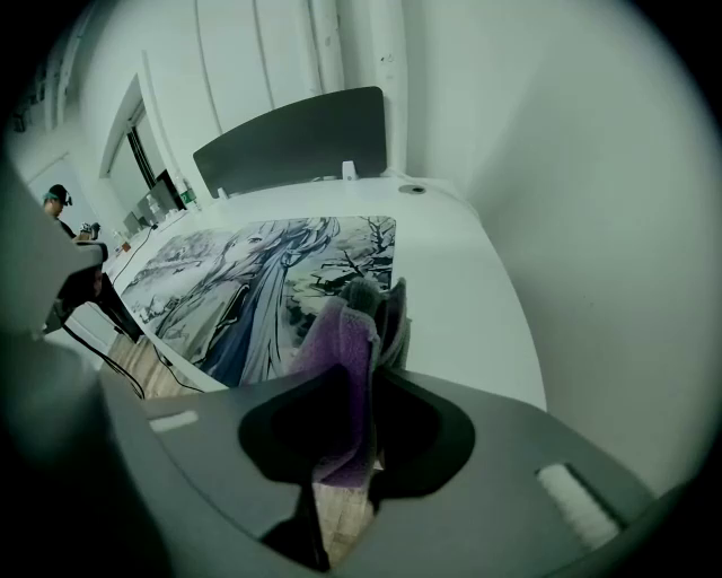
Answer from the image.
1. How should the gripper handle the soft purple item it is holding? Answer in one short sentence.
Keep it pinched firmly between the jaws and move it slowly so the fabric doesn't slip or snag.
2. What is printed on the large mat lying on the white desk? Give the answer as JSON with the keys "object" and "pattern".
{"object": "desk mat", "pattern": "illustrated figure with long flowing hair, with dark tree branches beside it"}
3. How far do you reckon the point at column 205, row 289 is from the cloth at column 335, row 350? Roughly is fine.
25 cm
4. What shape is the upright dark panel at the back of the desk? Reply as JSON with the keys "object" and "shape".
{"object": "upright dark panel", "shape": "wide, flat panel with rounded corners and a top edge that looks curved"}
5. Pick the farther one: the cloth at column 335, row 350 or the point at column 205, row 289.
The point at column 205, row 289
